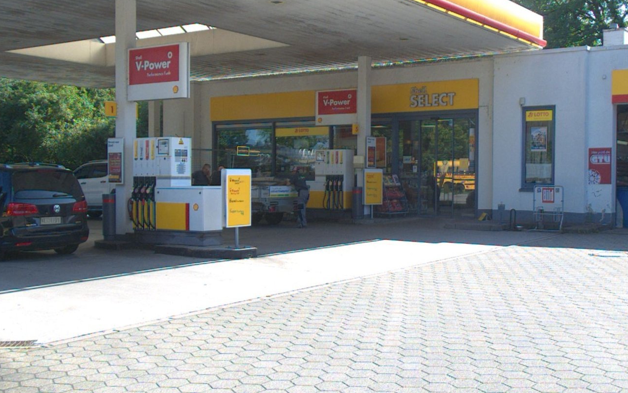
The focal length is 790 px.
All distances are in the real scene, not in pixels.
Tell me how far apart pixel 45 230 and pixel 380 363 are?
8.75 m

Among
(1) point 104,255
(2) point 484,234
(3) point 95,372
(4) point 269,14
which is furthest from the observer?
(2) point 484,234

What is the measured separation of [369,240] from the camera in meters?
17.5

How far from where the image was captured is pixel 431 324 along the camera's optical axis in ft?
27.0

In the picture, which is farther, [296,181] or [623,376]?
[296,181]

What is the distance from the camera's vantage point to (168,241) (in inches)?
601

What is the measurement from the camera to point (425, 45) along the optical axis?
21086 mm

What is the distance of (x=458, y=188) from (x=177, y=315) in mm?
18997

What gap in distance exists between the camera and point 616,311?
8.74 metres

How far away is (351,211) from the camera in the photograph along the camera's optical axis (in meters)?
23.3

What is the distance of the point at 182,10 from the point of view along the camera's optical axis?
17.1 metres

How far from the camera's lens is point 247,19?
1806cm

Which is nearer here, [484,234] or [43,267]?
[43,267]

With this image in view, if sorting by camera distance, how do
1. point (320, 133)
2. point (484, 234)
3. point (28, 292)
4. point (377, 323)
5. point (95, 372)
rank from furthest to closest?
point (320, 133) → point (484, 234) → point (28, 292) → point (377, 323) → point (95, 372)

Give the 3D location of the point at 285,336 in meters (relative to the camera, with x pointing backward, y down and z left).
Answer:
(-7.71, 1.30, 0.27)

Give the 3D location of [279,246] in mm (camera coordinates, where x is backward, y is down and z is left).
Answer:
(-16287, 984, 712)

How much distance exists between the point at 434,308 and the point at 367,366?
275cm

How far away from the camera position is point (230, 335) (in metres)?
7.74

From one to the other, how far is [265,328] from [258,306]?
3.99ft

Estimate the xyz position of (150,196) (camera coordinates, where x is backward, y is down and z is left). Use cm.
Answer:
(-1539, 0, 311)

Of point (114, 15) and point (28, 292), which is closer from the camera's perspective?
point (28, 292)

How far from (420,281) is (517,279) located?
139cm

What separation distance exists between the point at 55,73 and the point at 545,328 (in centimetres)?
2311
